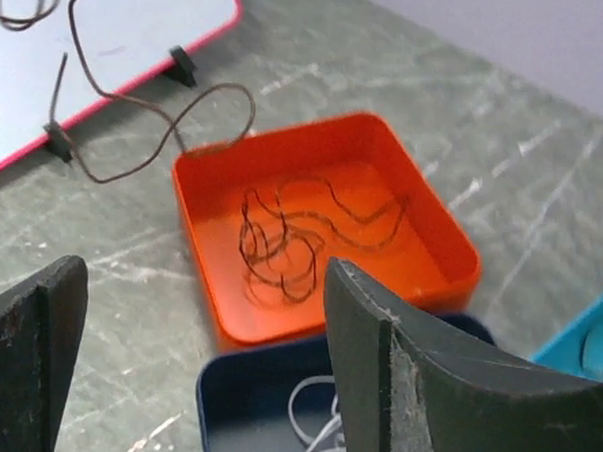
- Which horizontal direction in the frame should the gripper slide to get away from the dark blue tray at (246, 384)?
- Left.
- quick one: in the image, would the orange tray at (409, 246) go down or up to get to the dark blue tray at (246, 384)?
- Down.
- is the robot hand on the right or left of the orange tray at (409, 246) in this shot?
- Left.
